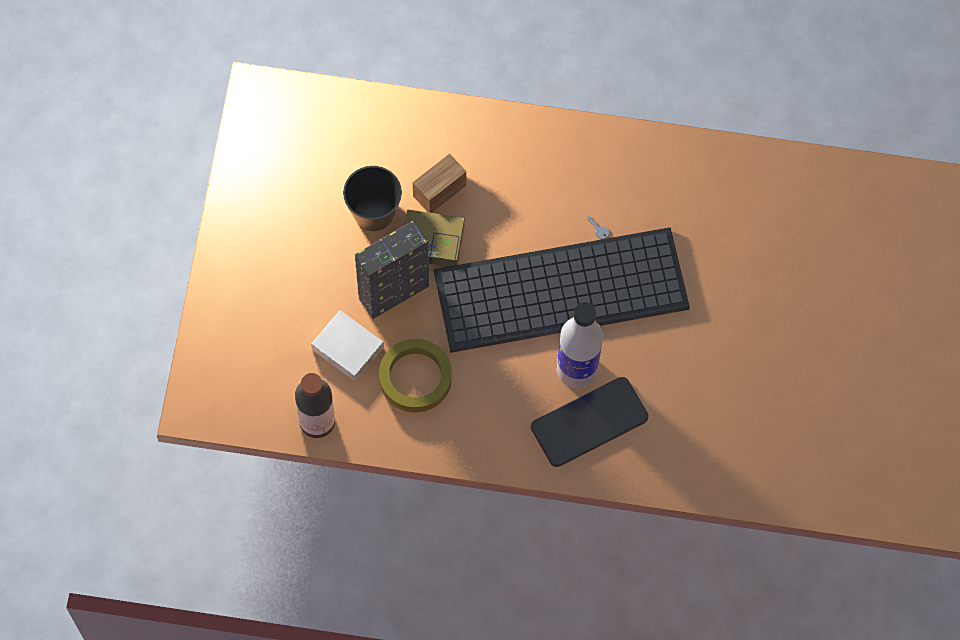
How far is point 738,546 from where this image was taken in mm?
4445

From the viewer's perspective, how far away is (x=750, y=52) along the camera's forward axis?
478.4 cm

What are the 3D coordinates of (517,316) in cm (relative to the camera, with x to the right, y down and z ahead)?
(5.5, -0.5, 374.6)

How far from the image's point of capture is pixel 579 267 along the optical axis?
3774mm

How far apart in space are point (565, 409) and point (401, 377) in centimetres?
24.3

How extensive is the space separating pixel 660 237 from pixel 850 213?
0.29 m

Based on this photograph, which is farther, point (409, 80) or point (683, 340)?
point (409, 80)

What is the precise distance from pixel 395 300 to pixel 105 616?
0.73m

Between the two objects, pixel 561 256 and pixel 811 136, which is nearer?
pixel 561 256

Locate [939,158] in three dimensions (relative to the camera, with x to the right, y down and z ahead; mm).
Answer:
(845, -297, 4712)

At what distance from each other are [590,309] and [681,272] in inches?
11.84

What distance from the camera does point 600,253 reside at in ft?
12.41

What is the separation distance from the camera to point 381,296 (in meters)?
3.70

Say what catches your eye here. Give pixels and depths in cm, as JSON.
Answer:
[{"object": "keyboard", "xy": [557, 286], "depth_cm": 376.3}, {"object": "cup", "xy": [372, 196], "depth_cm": 382.5}]

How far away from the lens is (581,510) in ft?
14.65

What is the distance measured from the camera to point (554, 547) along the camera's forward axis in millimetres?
4440

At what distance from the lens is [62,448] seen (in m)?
4.49
